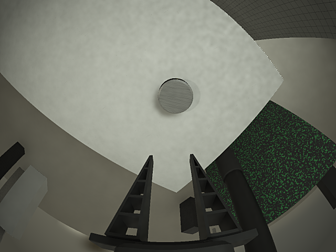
What is the Euclidean distance between the can at (175, 95) and the surface at (31, 90), in mm?
Answer:
I get 521 millimeters.
So which is further, the surface at (208, 121) or the can at (175, 95)?
Answer:
The surface at (208, 121) is the farther one.
If I drew a straight line from the surface at (47, 36) to the surface at (185, 223), how long would it be, in mm?
Answer:
It comes to 1836 millimeters.
Order the surface at (185, 223) and the surface at (229, 63) by distance to the camera: which is closest?
Answer:
The surface at (229, 63) is the nearer one.
Depth order question: does the surface at (139, 21) come after the surface at (184, 160) going away from the camera?
Answer:
No
What distance separates the surface at (139, 21) from the surface at (229, 63), in mm?
Answer:
My estimate is 249 millimeters.
Is the surface at (47, 36) farther from the camera than the surface at (31, 90)?
Answer:
No
